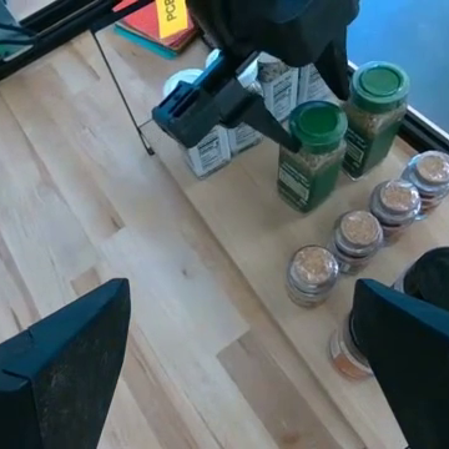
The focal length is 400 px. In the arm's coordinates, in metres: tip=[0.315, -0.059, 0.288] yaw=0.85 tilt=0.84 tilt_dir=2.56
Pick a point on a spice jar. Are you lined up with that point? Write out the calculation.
Spice jar: at (313, 270)
Where the gripper would land if lowered vertically: (267, 390)
Offset right in the image: about 0.042 m
Offset up in the image: about 0.078 m
Image right, in the arm's axes = (cos(yaw), sin(yaw)) = (cos(0.85), sin(0.85)) = (0.660, 0.751)
Image up, in the arm's axes = (-sin(yaw), cos(yaw)) = (-0.751, 0.660)
Move = offset right * image right + offset up * image up = 0.042 * (0.660, 0.751) + 0.078 * (-0.751, 0.660) = (-0.031, 0.083) m
Target = tip + move = (0.315, -0.059) + (-0.031, 0.083) = (0.284, 0.024) m
Length of the move = sqrt((-0.031)^2 + 0.083^2) = 0.089 m
Lined up (within 0.02 m)? 0.089 >= 0.02, so no
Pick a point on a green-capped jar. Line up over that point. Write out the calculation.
Green-capped jar: at (311, 167)
Where the gripper would land if lowered vertically: (267, 390)
Offset right in the image: about 0.047 m
Offset up in the image: about 0.157 m
Image right, in the arm's axes = (cos(yaw), sin(yaw)) = (cos(0.85), sin(0.85)) = (0.660, 0.751)
Image up, in the arm's axes = (-sin(yaw), cos(yaw)) = (-0.751, 0.660)
Move = offset right * image right + offset up * image up = 0.047 * (0.660, 0.751) + 0.157 * (-0.751, 0.660) = (-0.087, 0.139) m
Target = tip + move = (0.315, -0.059) + (-0.087, 0.139) = (0.228, 0.080) m
Length of the move = sqrt((-0.087)^2 + 0.139^2) = 0.164 m
Lined up before the move (within 0.02 m)? 0.164 >= 0.02, so no
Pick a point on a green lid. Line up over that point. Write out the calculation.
Green lid: at (379, 85)
Where the gripper would land if lowered vertically: (267, 390)
Offset right in the image: about 0.104 m
Offset up in the image: about 0.209 m
Image right, in the arm's axes = (cos(yaw), sin(yaw)) = (cos(0.85), sin(0.85)) = (0.660, 0.751)
Image up, in the arm's axes = (-sin(yaw), cos(yaw)) = (-0.751, 0.660)
Move = offset right * image right + offset up * image up = 0.104 * (0.660, 0.751) + 0.209 * (-0.751, 0.660) = (-0.088, 0.216) m
Target = tip + move = (0.315, -0.059) + (-0.088, 0.216) = (0.227, 0.157) m
Length of the move = sqrt((-0.088)^2 + 0.216^2) = 0.233 m
Lined up before the move (within 0.02 m)? 0.233 >= 0.02, so no
